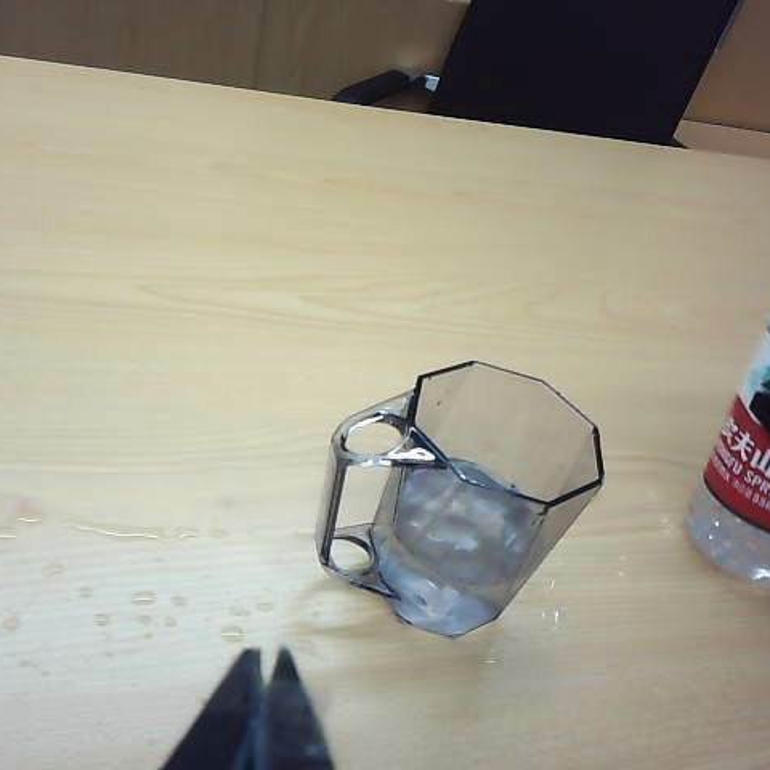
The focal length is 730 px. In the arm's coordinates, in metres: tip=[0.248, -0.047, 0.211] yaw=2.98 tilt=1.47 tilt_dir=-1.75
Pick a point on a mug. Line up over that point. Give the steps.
Mug: at (469, 498)
Spot straight below the gripper: below the picture
Offset right in the picture ≈ 0.071 m
Offset up in the picture ≈ 0.137 m
Picture right, in the arm's axes = (cos(yaw), sin(yaw)) = (cos(2.98), sin(2.98)) = (-0.987, 0.161)
Picture up, in the arm's axes = (-sin(yaw), cos(yaw)) = (-0.161, -0.987)
Move = offset right * picture right + offset up * picture up = 0.071 * (-0.987, 0.161) + 0.137 * (-0.161, -0.987) = (-0.092, -0.124) m
New position = tip + move = (0.248, -0.047) + (-0.092, -0.124) = (0.156, -0.171) m
Distance to move = sqrt((-0.092)^2 + (-0.124)^2) = 0.154 m
Lined up before the move (within 0.02 m)? 0.154 >= 0.02, so no
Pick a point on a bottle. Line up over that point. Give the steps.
Bottle: at (765, 482)
Spot straight below the gripper: below the picture
Offset right in the picture ≈ 0.240 m
Offset up in the picture ≈ 0.213 m
Picture right, in the arm's axes = (cos(yaw), sin(yaw)) = (cos(2.98), sin(2.98)) = (-0.987, 0.161)
Picture up, in the arm's axes = (-sin(yaw), cos(yaw)) = (-0.161, -0.987)
Move = offset right * picture right + offset up * picture up = 0.240 * (-0.987, 0.161) + 0.213 * (-0.161, -0.987) = (-0.271, -0.172) m
New position = tip + move = (0.248, -0.047) + (-0.271, -0.172) = (-0.023, -0.219) m
Distance to move = sqrt((-0.271)^2 + (-0.172)^2) = 0.321 m
Lined up before the move (within 0.02 m)? 0.321 >= 0.02, so no
